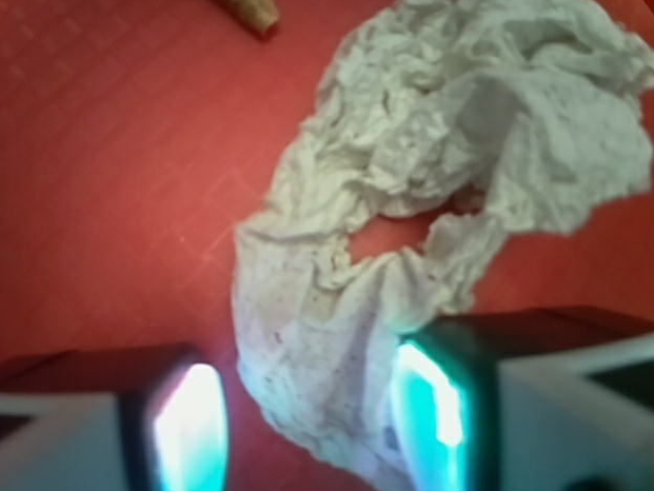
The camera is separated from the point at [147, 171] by 7.7 centimetres.
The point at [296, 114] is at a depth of 8.7 centimetres.
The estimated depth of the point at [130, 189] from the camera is 7.6 centimetres.
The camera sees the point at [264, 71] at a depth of 8.6 centimetres.
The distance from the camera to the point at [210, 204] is 8.0 centimetres.
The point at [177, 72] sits 8.1 centimetres from the camera.
